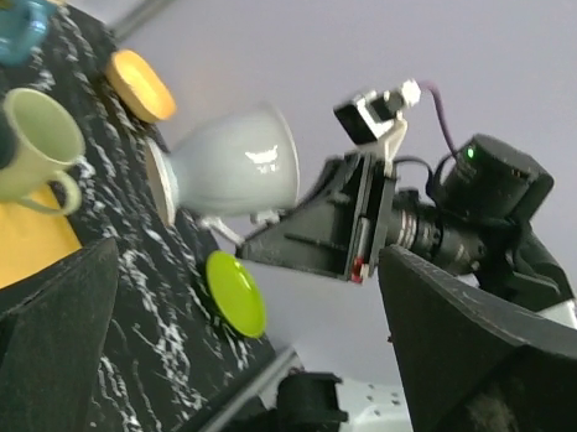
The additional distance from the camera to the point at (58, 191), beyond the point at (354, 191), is 187 mm.
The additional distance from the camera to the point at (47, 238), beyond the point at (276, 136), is 167 mm.
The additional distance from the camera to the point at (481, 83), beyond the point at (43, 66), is 126 mm.
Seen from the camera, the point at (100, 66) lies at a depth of 816 mm.
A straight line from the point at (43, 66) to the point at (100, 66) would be 165 mm long.
